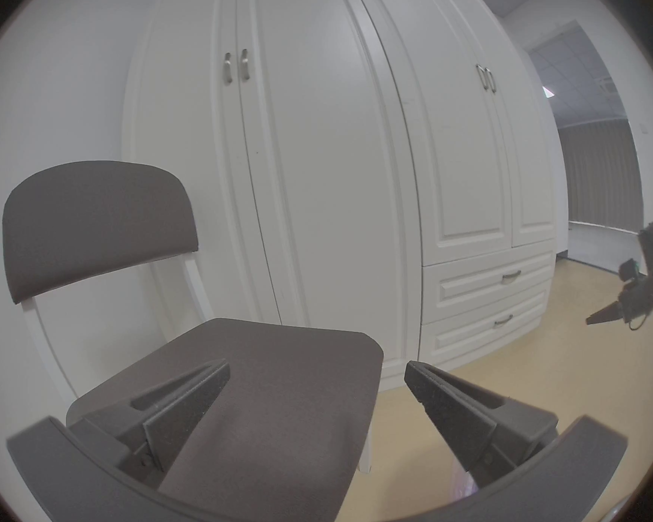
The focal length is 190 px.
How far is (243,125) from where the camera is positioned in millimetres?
387

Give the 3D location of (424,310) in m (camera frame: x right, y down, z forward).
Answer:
(0.290, 0.143, 0.530)

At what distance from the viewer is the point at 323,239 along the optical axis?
18.17 inches

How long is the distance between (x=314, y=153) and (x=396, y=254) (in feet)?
1.038

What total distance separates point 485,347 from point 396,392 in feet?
1.346

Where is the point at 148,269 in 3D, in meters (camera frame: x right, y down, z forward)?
(-0.498, 0.021, 0.421)

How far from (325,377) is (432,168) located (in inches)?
20.93

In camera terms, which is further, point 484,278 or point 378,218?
point 484,278

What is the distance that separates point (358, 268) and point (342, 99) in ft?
1.388

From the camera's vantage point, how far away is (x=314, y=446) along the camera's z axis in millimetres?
113

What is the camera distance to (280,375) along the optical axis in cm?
19.7

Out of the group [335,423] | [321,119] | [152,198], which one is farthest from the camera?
[321,119]

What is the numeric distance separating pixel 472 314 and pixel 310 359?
0.617m

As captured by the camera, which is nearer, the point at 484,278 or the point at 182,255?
the point at 182,255

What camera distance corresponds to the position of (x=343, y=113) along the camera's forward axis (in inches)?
15.91

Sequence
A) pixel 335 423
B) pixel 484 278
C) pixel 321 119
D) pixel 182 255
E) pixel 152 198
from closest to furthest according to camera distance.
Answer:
pixel 335 423
pixel 152 198
pixel 182 255
pixel 321 119
pixel 484 278

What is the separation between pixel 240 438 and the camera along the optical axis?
119mm

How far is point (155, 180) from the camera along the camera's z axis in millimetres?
296

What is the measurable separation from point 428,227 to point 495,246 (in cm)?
28.6

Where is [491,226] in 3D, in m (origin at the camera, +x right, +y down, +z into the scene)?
(0.518, -0.112, 0.503)

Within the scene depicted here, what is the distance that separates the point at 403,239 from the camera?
48.1 cm

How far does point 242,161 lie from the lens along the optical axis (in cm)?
40.5

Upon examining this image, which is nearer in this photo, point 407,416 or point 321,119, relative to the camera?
point 321,119
